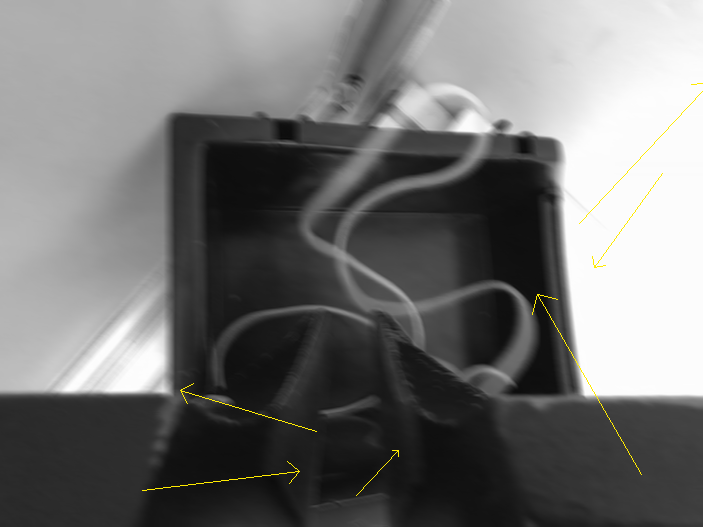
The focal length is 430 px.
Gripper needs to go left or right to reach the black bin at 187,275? left
